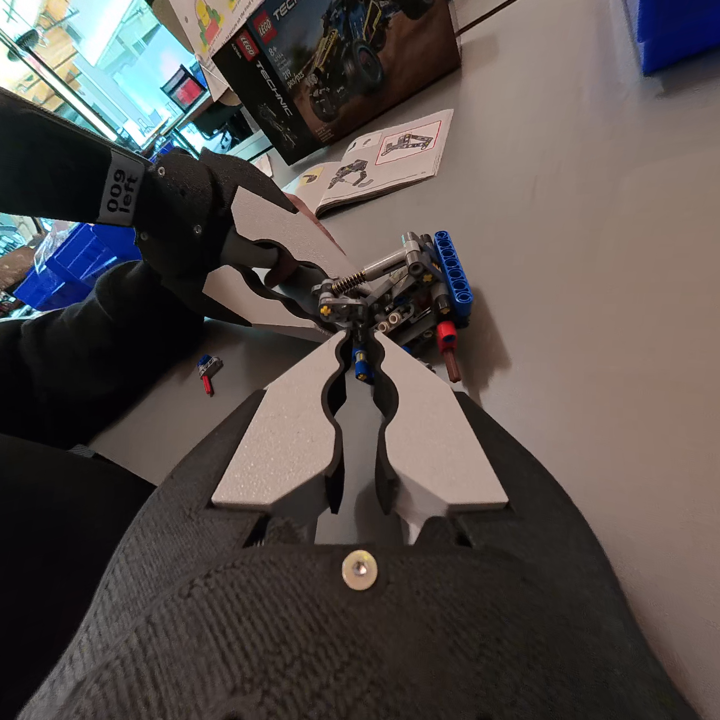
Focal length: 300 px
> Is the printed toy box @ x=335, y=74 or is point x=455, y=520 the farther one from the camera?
The printed toy box @ x=335, y=74 sits farther back.
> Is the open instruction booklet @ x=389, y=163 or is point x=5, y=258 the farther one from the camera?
Point x=5, y=258 sits farther back.
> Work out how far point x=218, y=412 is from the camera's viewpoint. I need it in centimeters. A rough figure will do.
Roughly 24 cm.
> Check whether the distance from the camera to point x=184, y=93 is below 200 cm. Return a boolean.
False
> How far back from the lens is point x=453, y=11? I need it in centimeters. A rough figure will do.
32 cm or so.
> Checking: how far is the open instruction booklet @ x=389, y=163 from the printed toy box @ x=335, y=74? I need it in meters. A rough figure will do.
It comes to 0.16 m.
